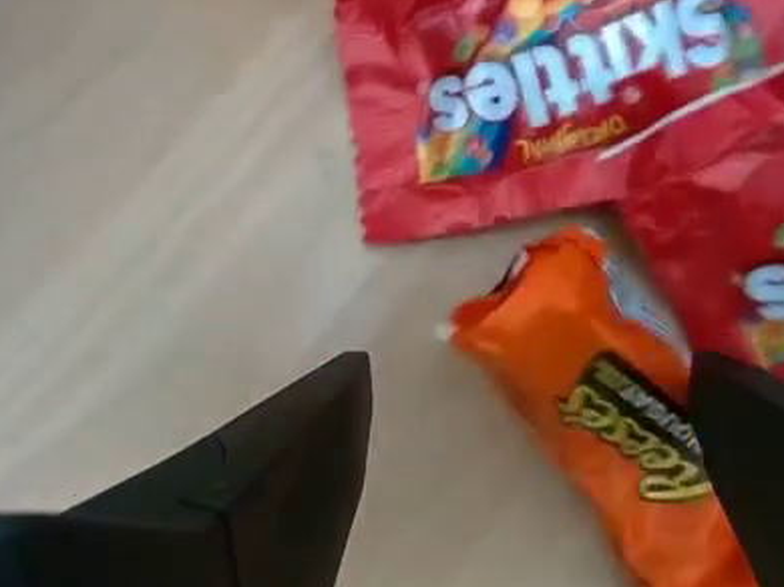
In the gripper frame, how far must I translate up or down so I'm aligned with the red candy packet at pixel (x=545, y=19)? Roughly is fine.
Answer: 2 inches up
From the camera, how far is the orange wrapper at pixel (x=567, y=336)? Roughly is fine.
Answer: 4 inches
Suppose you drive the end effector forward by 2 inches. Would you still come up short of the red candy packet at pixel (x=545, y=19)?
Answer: no
